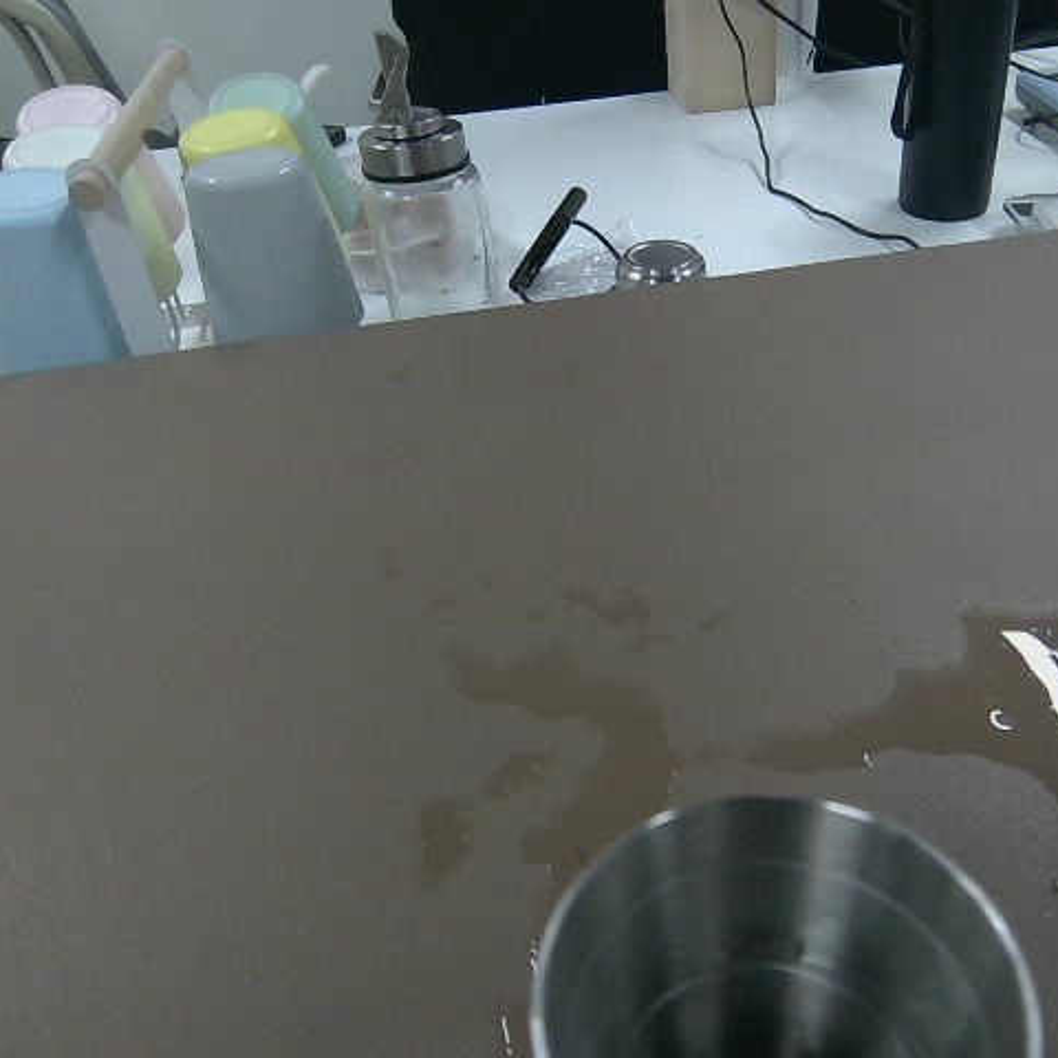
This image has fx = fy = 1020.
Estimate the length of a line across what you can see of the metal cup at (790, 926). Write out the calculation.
Physical size ≈ 8.1 cm
Edges: (547, 926), (1008, 926)
Apparent size = 1008 − 547 = 461 px
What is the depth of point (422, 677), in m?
0.294
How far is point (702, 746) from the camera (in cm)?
27.0
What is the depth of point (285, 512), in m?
0.359
